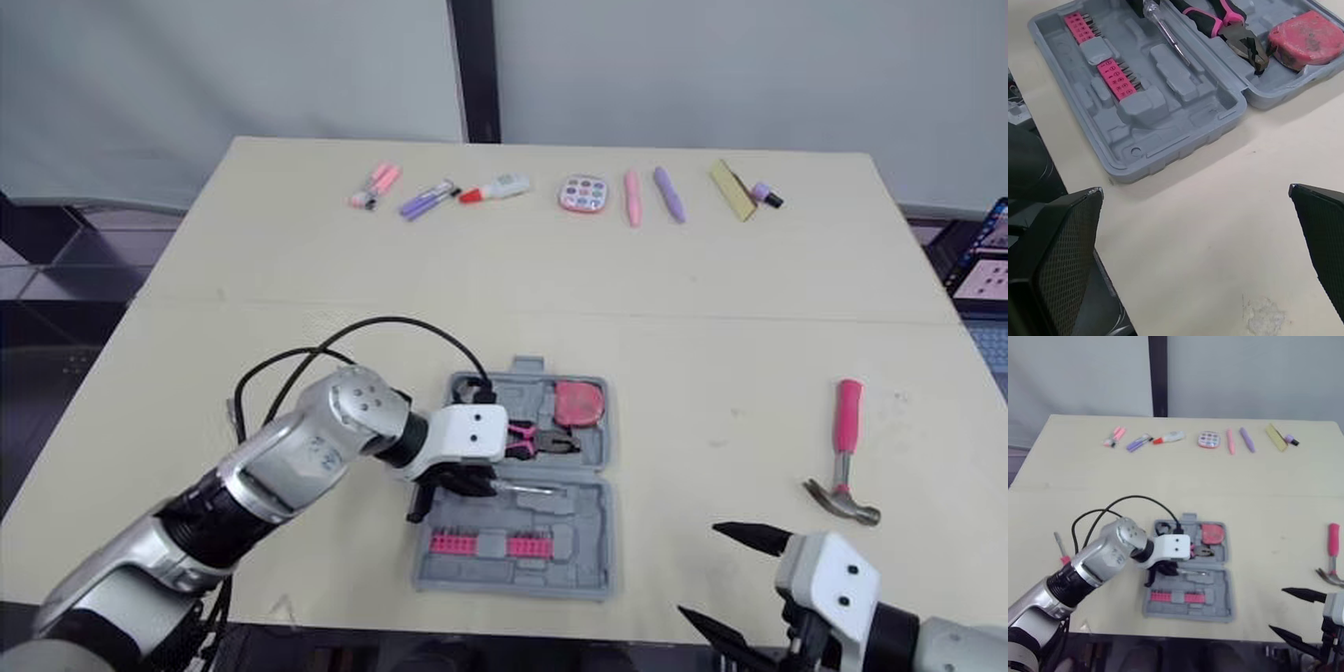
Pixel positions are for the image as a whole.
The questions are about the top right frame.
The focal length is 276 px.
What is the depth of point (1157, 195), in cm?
20.1
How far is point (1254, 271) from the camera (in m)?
0.179
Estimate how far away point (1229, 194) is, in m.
0.200
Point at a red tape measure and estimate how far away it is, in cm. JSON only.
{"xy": [1307, 38], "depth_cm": 23.5}
